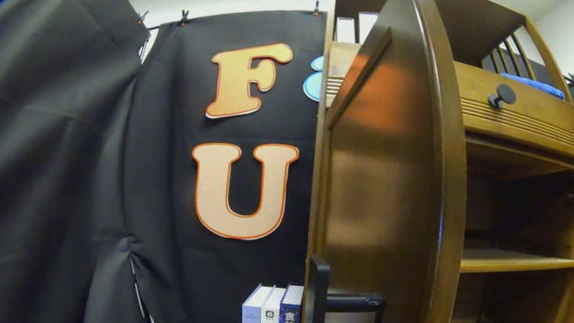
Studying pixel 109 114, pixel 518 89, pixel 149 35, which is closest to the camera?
pixel 518 89

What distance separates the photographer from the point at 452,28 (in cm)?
69.9

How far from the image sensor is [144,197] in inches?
30.59

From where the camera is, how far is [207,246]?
2.542 feet

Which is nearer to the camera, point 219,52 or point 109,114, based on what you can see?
point 109,114

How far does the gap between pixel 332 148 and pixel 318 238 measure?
0.443 ft

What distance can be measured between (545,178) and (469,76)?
1.197 ft

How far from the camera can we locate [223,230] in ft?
2.528

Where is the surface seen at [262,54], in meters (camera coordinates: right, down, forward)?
(-0.088, -0.423, 0.889)

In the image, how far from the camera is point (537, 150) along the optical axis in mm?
341

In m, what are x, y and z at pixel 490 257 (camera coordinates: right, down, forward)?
(0.392, 0.190, 0.391)

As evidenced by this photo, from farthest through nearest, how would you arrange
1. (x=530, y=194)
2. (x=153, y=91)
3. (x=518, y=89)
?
(x=153, y=91) → (x=530, y=194) → (x=518, y=89)

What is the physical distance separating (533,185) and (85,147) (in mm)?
1205

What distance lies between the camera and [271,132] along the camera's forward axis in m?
0.803

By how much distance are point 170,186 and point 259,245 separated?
356 millimetres

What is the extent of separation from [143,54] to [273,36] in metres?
0.505

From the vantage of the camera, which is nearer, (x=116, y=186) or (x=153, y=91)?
(x=116, y=186)

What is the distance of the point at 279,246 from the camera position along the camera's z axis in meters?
0.751

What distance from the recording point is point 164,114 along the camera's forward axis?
2.809ft

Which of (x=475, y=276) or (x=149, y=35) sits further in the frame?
(x=149, y=35)

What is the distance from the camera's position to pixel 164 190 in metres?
0.813

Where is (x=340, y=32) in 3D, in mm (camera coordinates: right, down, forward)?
(104, -324, 531)

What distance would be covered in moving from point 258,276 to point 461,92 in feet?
2.415
